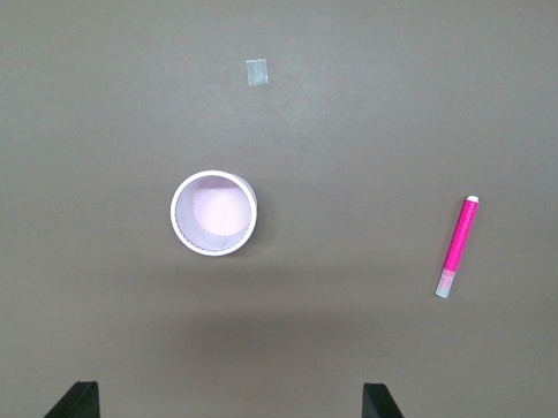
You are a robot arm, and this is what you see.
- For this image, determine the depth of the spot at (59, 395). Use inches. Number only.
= 23.1
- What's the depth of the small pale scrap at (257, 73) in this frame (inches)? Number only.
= 21.3
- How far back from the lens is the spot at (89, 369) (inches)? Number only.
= 22.9
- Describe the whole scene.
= A plain grey surface is seen from above, with a round white cup-like container left of centre and a bright pink marker-like stick on the right. A small pale, shiny piece that looks like tape lies near the top. Two dark gripper fingertips show at the bottom edge.
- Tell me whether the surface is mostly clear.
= Yes, mostly clear.
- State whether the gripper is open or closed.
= The gripper is open, with its two dark fingers set wide apart.
